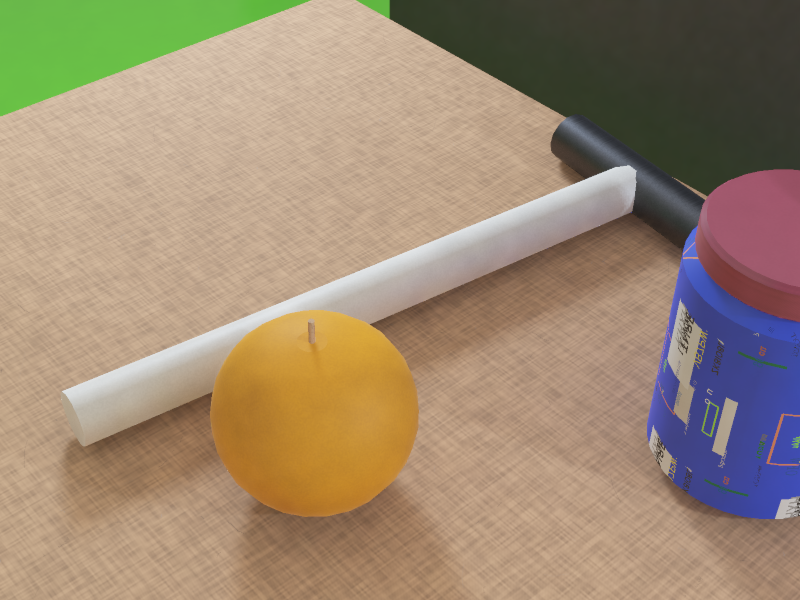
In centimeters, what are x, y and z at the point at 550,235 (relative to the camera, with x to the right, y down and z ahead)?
(7.4, -3.2, 60.1)

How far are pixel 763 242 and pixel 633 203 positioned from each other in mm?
198

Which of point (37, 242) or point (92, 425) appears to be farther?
point (37, 242)

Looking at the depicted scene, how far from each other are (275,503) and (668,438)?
15.8 cm

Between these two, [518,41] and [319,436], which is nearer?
[319,436]

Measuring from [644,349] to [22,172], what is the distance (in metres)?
0.347

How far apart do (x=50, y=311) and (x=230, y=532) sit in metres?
0.164

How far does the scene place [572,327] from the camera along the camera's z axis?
1.879 ft

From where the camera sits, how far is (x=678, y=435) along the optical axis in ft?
1.571

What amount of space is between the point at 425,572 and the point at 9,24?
74.39 inches

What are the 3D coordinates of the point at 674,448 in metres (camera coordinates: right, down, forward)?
(0.109, 0.059, 0.484)

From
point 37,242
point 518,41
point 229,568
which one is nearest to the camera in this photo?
point 229,568

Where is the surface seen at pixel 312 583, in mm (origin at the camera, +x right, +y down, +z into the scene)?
(-33, 107, 460)

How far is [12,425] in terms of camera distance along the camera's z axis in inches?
20.47

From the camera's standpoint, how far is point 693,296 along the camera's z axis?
44.3 cm

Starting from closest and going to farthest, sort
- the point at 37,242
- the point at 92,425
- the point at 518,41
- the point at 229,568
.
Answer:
the point at 229,568
the point at 92,425
the point at 37,242
the point at 518,41

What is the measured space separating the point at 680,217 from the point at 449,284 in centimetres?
12.3

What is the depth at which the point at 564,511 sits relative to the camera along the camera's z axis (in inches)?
19.22

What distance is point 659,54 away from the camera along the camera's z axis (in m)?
0.714

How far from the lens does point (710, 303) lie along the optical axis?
1.426ft

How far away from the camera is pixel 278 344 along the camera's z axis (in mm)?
453

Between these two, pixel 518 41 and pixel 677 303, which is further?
pixel 518 41

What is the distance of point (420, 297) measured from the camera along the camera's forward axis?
1.872 feet
